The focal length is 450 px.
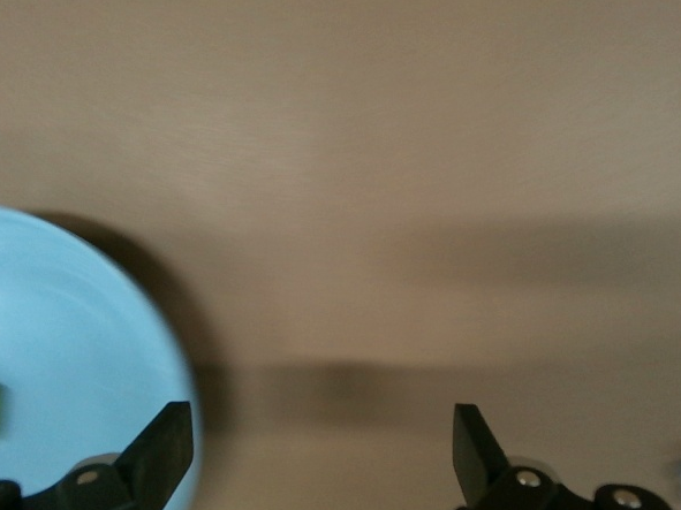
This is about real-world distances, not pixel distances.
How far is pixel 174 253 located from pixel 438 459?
0.542 feet

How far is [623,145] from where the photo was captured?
0.19 m

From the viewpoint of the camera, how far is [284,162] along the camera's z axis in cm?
20.9

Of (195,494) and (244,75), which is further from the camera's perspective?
(195,494)

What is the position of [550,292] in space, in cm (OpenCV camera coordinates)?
(9.6, 1.7, 20.1)

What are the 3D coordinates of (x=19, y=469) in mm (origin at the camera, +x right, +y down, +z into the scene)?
(-175, 117, 244)

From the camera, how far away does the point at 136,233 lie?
0.729 ft

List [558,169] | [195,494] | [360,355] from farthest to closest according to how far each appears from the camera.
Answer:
1. [195,494]
2. [360,355]
3. [558,169]

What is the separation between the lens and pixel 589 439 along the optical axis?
0.21m

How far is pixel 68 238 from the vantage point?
0.646 ft

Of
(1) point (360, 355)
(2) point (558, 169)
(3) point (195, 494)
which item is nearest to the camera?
(2) point (558, 169)

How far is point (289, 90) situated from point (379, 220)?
72 millimetres

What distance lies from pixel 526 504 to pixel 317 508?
0.16m

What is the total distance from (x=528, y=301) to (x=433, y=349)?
0.05m

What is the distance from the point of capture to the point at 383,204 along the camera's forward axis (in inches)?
8.10

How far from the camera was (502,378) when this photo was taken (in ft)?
0.69

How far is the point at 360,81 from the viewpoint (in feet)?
0.66

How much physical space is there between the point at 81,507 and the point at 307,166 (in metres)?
0.15

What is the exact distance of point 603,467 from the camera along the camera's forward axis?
208mm

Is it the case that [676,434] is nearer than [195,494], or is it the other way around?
[676,434]

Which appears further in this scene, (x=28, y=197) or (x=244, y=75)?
(x=28, y=197)

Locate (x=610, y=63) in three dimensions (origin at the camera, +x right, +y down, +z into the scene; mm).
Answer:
(115, -81, 187)

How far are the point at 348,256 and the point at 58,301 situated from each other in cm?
15.0
